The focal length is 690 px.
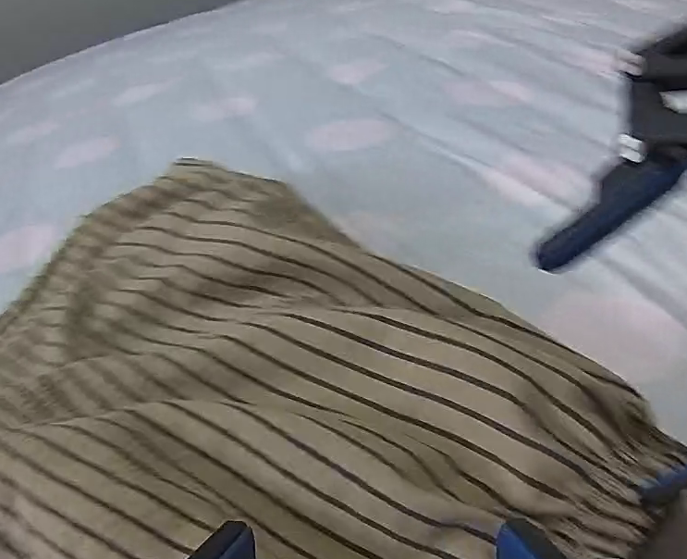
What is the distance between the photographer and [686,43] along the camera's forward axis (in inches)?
6.20

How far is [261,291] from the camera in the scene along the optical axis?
378 mm

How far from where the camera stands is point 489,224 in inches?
17.01

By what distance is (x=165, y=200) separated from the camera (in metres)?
0.477

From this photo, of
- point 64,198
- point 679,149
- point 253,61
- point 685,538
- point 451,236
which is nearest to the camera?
point 679,149

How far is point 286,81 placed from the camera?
75.7cm

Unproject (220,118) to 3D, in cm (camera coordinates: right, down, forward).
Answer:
(-12.6, -16.8, 70.1)

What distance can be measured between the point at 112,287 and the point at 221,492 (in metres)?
0.224

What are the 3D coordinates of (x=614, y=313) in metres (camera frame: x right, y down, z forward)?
(0.140, 0.015, 0.342)

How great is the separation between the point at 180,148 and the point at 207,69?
273mm

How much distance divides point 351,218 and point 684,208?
8.70 inches

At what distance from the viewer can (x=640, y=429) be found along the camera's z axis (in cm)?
23.2

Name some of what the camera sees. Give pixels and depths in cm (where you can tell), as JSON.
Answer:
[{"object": "striped shorts", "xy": [247, 402]}, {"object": "spotty bed", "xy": [469, 59], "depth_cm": 71.7}]

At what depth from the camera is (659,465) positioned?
0.222 m

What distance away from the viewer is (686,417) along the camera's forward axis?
10.96 inches

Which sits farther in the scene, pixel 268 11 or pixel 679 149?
pixel 268 11

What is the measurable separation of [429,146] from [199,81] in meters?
0.407

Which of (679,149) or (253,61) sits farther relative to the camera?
(253,61)
